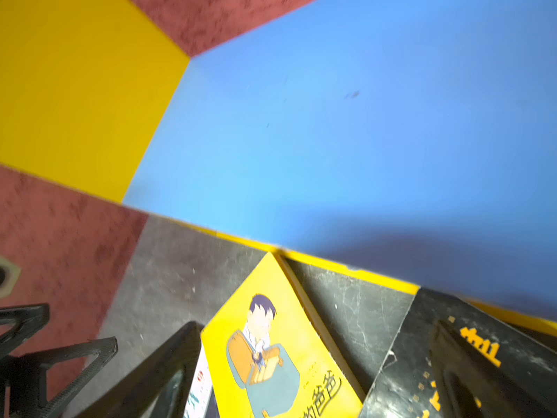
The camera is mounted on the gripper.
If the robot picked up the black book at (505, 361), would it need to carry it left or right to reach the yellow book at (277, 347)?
left
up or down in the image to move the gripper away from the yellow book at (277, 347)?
up
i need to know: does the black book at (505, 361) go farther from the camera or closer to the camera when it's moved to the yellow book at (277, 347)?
farther
